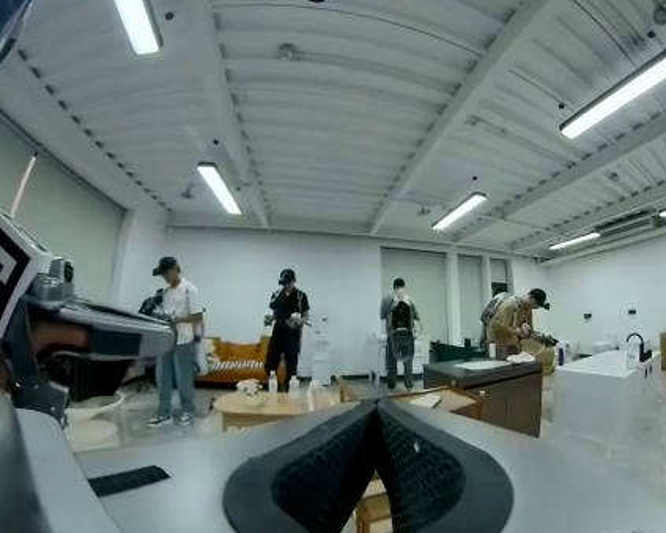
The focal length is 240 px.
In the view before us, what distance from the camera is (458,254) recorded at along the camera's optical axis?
4.77 meters

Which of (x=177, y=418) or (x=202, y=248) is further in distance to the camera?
(x=202, y=248)

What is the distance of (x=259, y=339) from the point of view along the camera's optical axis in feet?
12.99

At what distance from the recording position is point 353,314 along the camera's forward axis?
13.758 ft

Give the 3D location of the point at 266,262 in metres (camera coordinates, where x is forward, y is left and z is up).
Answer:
(4.268, 1.176, 0.077)

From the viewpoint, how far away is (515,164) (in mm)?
2203

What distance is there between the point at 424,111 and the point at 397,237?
278.6 centimetres

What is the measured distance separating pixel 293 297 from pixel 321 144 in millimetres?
1655

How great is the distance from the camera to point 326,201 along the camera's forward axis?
12.052 ft

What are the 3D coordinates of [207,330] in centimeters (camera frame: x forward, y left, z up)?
(391.4, 220.1, -105.6)

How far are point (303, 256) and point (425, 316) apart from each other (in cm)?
264.2

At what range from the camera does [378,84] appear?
163.5cm

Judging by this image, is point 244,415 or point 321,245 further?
point 321,245

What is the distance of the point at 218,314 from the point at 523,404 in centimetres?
433.2

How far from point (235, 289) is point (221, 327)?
27.17 inches

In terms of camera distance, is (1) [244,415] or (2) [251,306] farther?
(2) [251,306]

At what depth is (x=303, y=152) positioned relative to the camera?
2567mm

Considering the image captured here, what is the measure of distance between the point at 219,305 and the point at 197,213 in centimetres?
170.2

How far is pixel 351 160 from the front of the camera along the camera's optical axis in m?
2.65

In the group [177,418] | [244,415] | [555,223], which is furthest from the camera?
[555,223]

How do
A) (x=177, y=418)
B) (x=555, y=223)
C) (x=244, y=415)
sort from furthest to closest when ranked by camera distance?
(x=555, y=223)
(x=177, y=418)
(x=244, y=415)

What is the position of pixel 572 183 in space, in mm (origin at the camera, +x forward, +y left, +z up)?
(1960, -2816, 1097)

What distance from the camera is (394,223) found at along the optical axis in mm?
4300
